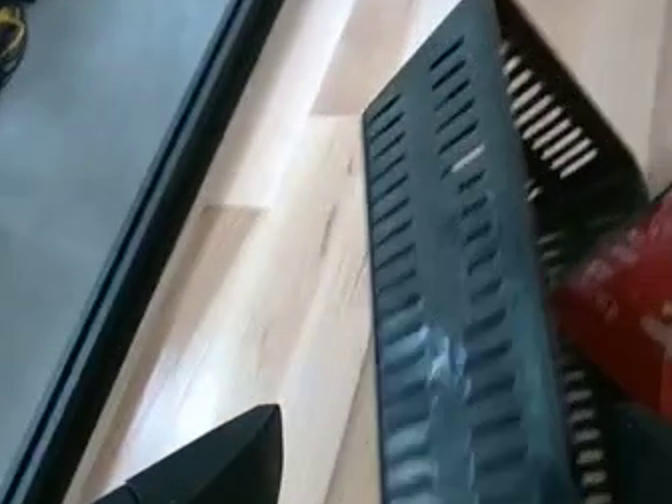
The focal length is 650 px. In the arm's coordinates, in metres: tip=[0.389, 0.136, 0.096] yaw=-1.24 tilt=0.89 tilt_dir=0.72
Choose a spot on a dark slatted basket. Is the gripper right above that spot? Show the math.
Dark slatted basket: pixel (475, 381)
Going straight down, the gripper lands at: (476, 446)
Gap right in the image ~ 0.001 m
Gap up in the image ~ 0.012 m
Image right, in the arm's axes = (cos(yaw), sin(yaw)) = (cos(-1.24), sin(-1.24)) = (0.325, -0.946)
Image up, in the arm's axes = (-sin(yaw), cos(yaw)) = (0.946, 0.325)
Move = gap right * image right + gap up * image up = 0.001 * (0.325, -0.946) + 0.012 * (0.946, 0.325) = (0.012, 0.003) m
Goal = tip + move = (0.389, 0.136) + (0.012, 0.003) = (0.401, 0.139) m
Length of the move = sqrt(0.012**2 + 0.003**2) = 0.012 m
Lined up (within 0.02 m)? 0.012 < 0.02, so yes
